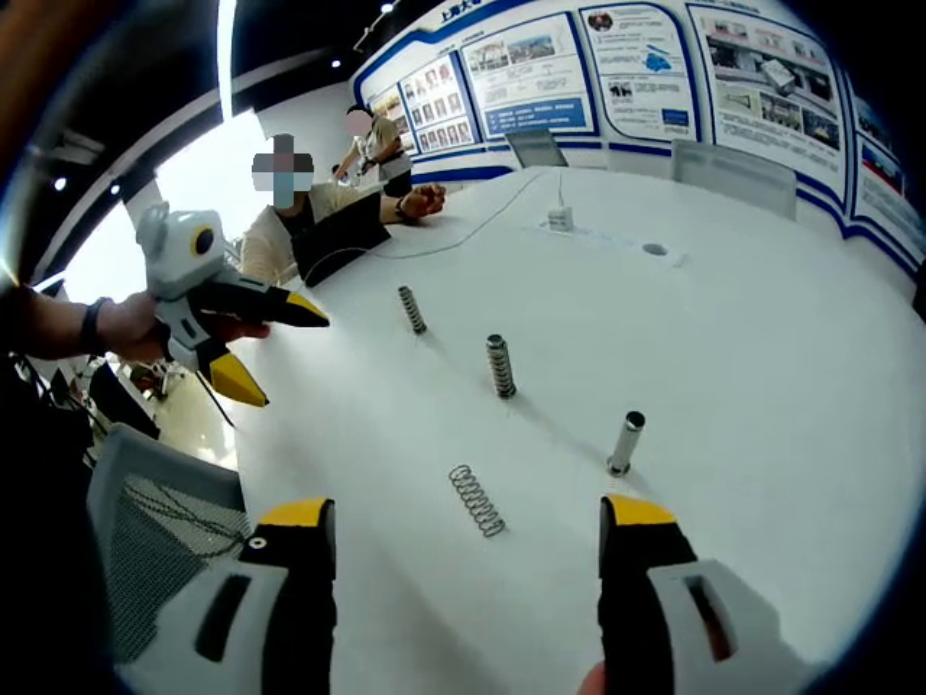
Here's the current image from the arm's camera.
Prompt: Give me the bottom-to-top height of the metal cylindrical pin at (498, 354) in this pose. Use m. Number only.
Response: 0.056

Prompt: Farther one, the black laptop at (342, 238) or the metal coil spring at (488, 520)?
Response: black laptop

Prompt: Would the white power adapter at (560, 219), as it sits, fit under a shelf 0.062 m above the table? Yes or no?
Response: yes

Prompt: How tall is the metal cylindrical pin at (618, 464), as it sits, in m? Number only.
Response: 0.057

